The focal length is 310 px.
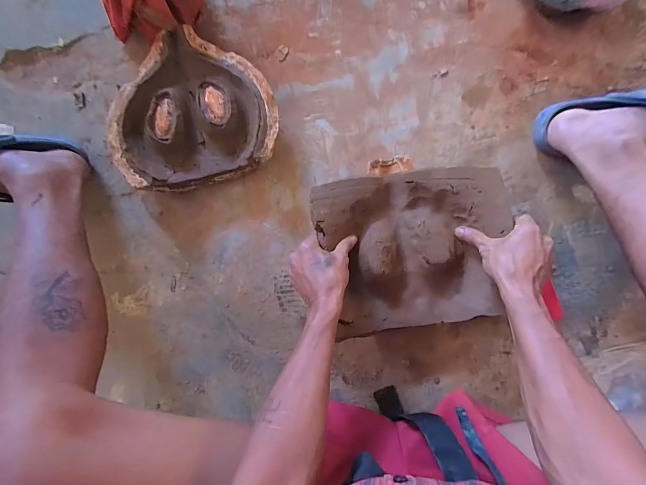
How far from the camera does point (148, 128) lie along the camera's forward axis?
511 mm

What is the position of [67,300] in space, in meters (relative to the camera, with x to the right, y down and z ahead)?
(-0.313, 0.071, 0.379)

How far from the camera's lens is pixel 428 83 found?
0.550 meters

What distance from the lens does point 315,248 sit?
1.470 ft

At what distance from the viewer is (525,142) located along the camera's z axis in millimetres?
539

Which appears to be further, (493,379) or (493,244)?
(493,379)

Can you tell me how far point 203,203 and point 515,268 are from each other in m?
0.502

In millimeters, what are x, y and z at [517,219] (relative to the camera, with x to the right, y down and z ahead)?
(288, -34, 461)

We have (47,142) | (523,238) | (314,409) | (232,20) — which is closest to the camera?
(314,409)

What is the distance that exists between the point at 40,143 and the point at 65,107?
0.112 m

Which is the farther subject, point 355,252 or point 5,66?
point 5,66

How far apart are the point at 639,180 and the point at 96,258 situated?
32.72 inches

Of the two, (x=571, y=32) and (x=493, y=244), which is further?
(x=571, y=32)

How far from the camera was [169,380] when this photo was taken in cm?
55.7

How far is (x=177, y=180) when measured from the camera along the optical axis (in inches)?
20.23

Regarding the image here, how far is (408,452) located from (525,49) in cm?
67.8

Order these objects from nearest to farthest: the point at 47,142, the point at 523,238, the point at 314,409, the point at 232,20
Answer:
1. the point at 314,409
2. the point at 523,238
3. the point at 47,142
4. the point at 232,20

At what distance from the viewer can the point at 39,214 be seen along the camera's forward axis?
17.09 inches

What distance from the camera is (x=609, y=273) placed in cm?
52.6

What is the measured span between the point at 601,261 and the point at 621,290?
0.057m

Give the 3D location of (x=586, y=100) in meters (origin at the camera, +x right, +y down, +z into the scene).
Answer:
(0.401, -0.217, 0.473)

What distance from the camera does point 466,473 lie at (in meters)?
0.358

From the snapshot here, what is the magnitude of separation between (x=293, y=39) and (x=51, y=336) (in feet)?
1.899
